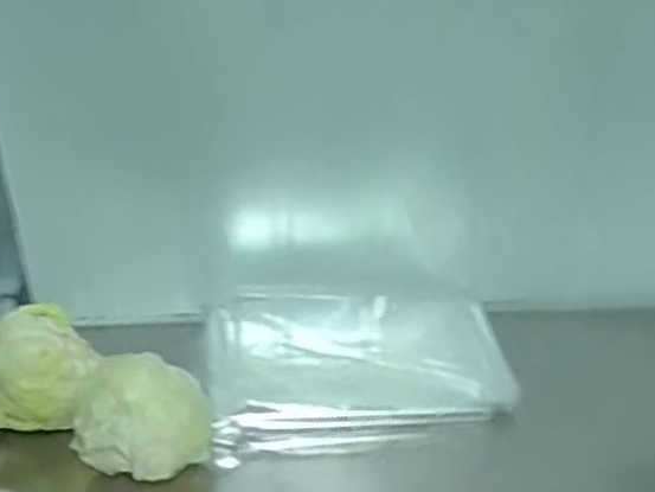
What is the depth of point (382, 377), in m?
0.802
